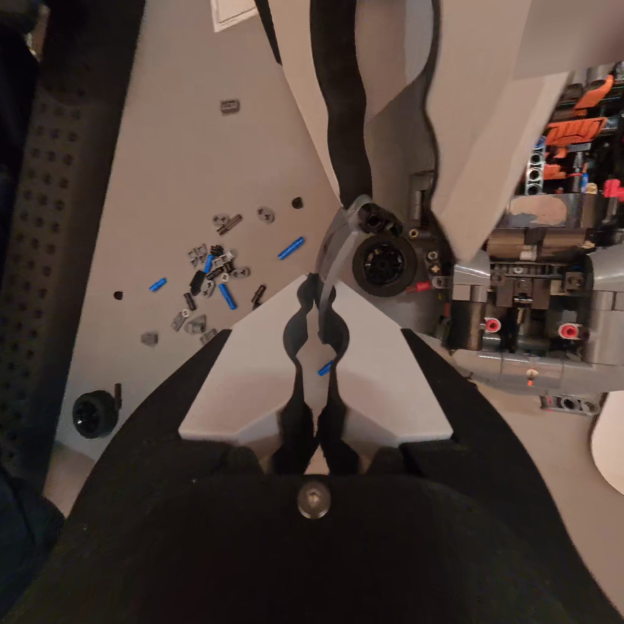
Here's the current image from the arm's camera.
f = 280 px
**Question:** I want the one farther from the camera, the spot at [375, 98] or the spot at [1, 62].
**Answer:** The spot at [1, 62]

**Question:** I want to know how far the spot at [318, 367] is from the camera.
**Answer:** Around 8.6 inches

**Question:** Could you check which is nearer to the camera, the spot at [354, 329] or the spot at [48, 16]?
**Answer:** The spot at [354, 329]

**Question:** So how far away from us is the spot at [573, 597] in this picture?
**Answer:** Around 1.7 inches

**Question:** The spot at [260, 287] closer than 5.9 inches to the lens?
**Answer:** No

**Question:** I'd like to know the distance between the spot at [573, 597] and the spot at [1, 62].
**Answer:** Around 18.6 inches

